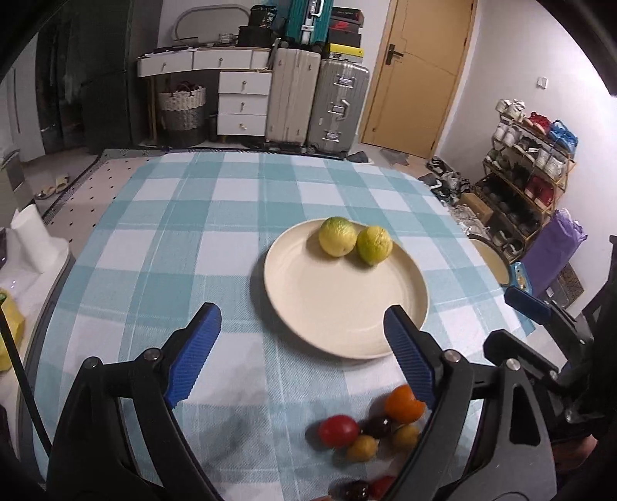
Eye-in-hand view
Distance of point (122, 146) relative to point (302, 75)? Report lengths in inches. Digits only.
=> 57.1
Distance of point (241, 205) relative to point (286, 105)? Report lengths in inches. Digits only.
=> 53.1
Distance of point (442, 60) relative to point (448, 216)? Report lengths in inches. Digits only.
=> 88.2
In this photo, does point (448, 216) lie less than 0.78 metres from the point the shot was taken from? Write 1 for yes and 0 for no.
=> 1
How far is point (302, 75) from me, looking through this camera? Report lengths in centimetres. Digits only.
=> 126.6
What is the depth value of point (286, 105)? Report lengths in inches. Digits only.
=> 55.4
